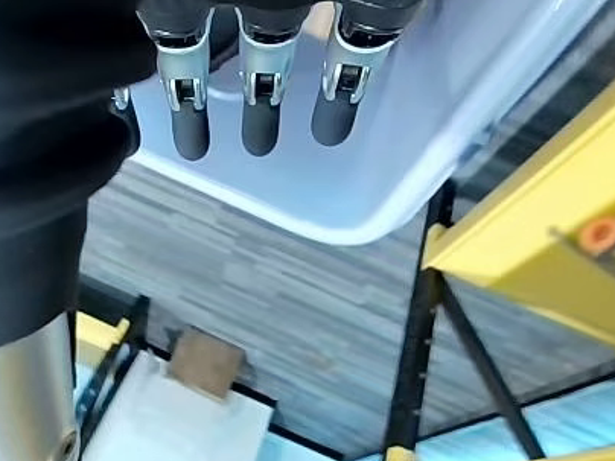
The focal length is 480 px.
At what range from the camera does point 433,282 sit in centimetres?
85.0

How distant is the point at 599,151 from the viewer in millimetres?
571

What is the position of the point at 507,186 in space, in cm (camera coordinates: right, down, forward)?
(25.7, -5.9, 67.9)

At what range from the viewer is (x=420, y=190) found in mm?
293

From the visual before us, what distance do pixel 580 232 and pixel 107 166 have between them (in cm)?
71.2

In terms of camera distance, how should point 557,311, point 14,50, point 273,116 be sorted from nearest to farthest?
point 14,50, point 273,116, point 557,311

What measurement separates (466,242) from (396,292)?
1.214ft

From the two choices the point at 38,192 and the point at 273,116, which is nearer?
the point at 38,192

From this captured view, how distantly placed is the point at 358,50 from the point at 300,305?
40.70 inches

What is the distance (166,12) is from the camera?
0.344 feet

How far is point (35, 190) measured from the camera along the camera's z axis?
0.053m

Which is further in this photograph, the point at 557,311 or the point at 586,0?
the point at 557,311

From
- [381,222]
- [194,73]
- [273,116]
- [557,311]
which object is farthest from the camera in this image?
[557,311]

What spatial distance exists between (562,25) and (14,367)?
24.5 centimetres

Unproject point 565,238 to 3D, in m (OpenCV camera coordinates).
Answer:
(0.328, 0.009, 0.683)

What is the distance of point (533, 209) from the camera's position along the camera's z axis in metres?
0.647

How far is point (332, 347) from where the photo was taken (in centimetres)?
125.0

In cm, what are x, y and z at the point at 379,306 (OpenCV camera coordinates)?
(15.6, 16.9, 110.8)

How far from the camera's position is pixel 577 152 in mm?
577

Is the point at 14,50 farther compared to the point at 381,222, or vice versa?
the point at 381,222

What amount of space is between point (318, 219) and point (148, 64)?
25.3 centimetres

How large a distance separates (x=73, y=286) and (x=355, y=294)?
3.388 ft

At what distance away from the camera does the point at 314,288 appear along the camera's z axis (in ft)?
3.579
